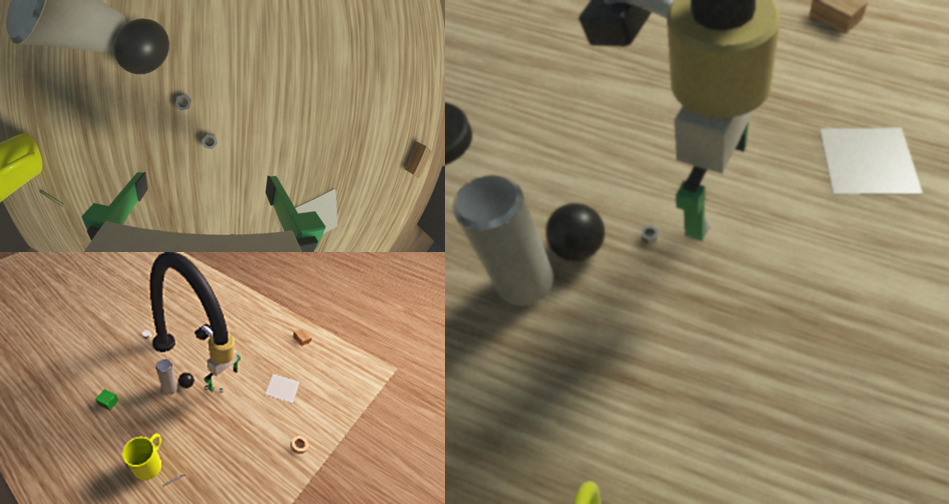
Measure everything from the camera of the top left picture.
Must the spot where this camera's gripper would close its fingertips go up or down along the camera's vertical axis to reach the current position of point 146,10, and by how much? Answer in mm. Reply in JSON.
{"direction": "up", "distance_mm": 182}

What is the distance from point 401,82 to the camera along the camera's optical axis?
207 millimetres

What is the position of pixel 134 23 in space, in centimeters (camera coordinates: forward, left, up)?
(14.0, 7.8, 9.1)

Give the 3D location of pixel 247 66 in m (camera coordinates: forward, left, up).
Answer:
(0.202, -0.027, 0.065)

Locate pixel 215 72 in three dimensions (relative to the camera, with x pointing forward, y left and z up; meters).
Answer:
(0.202, 0.008, 0.059)

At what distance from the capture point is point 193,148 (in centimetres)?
22.5

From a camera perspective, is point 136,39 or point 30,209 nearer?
point 136,39

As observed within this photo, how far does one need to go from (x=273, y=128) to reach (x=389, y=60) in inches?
8.61

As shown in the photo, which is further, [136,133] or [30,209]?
[30,209]

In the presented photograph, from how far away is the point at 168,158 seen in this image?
8.94 inches

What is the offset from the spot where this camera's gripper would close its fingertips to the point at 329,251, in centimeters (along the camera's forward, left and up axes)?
(14.0, -23.8, -21.2)

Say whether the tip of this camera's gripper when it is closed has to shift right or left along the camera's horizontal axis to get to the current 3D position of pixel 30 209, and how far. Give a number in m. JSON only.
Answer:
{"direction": "left", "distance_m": 0.449}

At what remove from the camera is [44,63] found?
0.186 meters

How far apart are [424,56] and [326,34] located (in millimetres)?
252

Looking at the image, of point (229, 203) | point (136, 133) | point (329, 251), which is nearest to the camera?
point (136, 133)

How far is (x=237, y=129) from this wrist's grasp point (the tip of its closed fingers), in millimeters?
86

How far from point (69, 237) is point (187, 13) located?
485 mm

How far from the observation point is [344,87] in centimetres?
20.9

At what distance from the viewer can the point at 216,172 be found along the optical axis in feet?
0.766

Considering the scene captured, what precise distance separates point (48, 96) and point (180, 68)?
0.214m

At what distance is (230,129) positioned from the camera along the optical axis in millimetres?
220

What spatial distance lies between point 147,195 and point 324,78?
0.918ft

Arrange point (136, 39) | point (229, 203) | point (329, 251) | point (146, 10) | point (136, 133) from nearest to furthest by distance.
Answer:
1. point (136, 39)
2. point (146, 10)
3. point (136, 133)
4. point (229, 203)
5. point (329, 251)

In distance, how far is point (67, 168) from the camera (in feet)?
0.754

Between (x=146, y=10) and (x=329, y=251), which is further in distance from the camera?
(x=329, y=251)

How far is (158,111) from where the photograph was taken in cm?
21.2

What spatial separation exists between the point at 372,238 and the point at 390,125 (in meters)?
0.292
